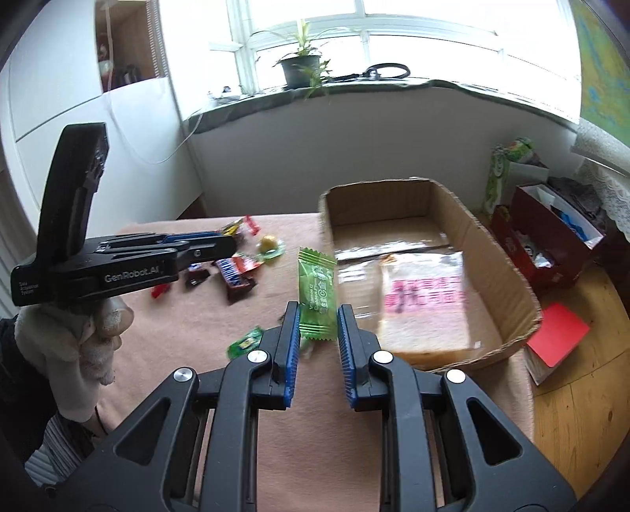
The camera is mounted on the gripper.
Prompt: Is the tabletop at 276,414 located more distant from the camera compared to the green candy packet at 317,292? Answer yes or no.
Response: Yes

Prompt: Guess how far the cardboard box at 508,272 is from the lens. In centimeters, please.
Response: About 17.7cm

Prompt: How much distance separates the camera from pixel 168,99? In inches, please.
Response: About 25.2in

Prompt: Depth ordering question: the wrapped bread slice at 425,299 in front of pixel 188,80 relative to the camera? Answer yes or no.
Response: Yes

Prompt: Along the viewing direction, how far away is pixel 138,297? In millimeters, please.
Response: About 303mm

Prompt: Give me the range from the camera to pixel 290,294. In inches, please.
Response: About 11.0in

